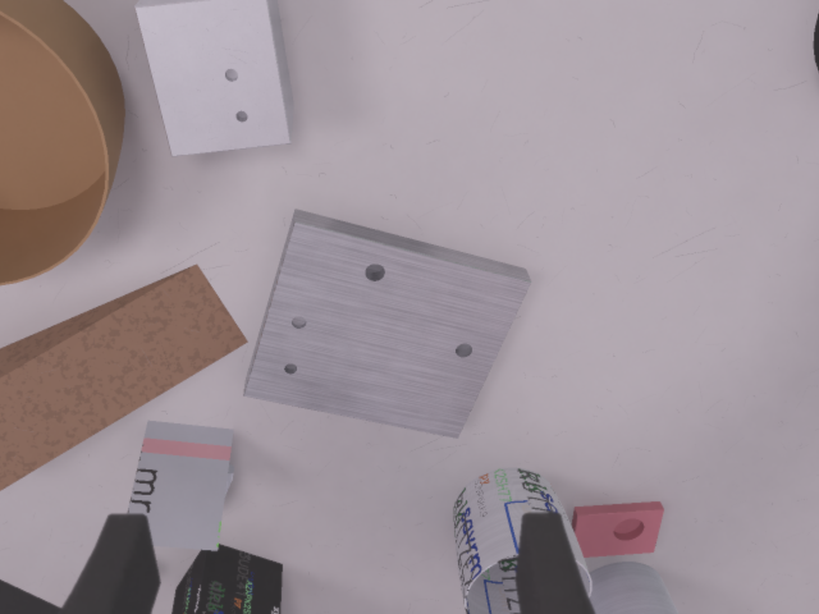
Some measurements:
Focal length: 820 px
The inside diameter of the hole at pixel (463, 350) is 1.0 centimetres.
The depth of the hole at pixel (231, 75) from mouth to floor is 0.4 centimetres.
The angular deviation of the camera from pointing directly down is 32°.
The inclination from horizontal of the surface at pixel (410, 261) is 0°.
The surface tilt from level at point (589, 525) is 0°.
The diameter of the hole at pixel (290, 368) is 0.7 centimetres.
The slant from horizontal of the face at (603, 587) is 88°.
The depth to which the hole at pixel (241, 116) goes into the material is 0.6 centimetres.
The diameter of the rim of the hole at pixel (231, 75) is 0.5 centimetres.
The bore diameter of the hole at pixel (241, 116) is 0.5 centimetres.
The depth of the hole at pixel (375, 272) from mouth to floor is 0.9 centimetres.
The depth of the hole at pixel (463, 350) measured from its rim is 0.7 centimetres.
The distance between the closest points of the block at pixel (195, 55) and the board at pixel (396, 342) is 5.5 centimetres.
